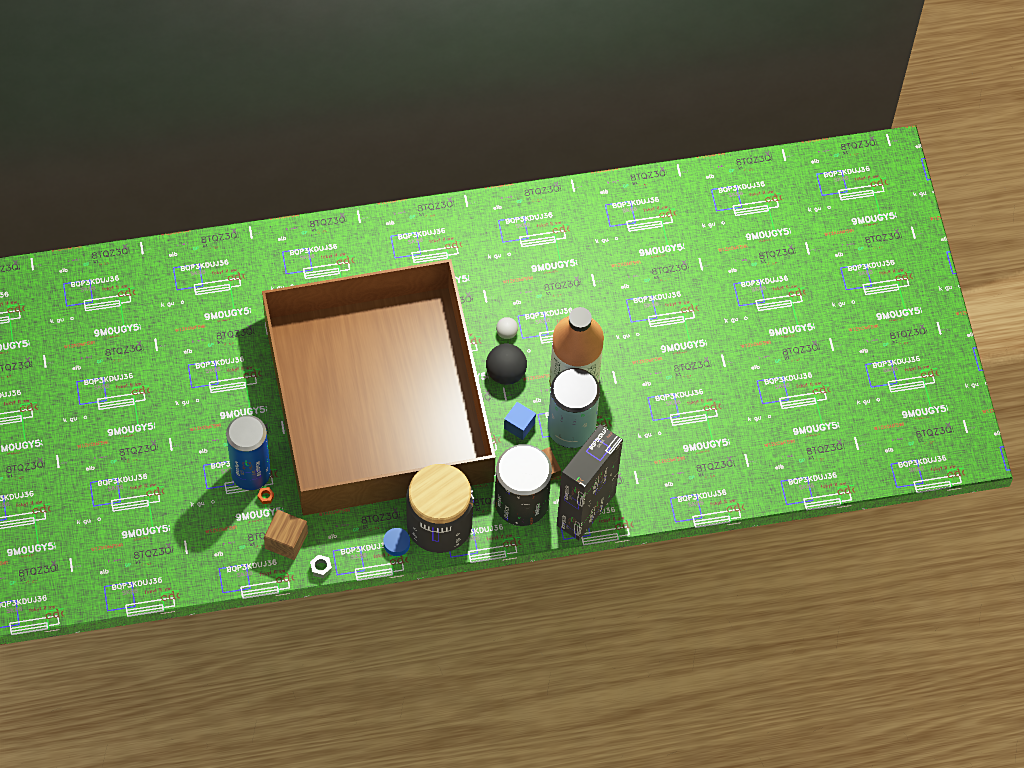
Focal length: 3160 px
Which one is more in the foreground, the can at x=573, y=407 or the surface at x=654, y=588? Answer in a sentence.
Between the can at x=573, y=407 and the surface at x=654, y=588, the one that comes first in depth is the can at x=573, y=407.
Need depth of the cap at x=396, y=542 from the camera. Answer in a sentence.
The z-distance from the camera to the cap at x=396, y=542 is 13.9 ft.
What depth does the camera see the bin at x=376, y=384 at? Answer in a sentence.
The distance between the lens and the bin at x=376, y=384 is 14.2 ft.
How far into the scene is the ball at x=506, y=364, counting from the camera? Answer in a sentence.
Measured from the camera, the ball at x=506, y=364 is 14.1 ft away.
